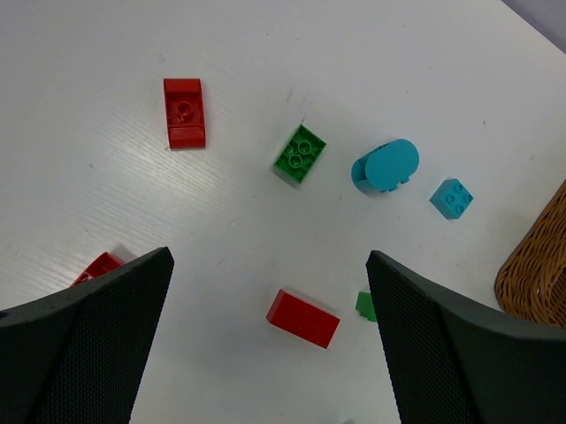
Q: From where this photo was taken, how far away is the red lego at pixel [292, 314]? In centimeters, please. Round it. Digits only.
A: 32
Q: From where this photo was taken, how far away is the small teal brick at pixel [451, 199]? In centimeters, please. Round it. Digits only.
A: 36
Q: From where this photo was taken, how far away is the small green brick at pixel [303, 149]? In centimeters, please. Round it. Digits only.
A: 33
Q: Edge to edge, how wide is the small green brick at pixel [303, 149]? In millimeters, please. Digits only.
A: 32
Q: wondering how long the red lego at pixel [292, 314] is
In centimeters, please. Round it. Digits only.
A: 7
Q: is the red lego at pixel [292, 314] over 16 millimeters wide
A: Yes.
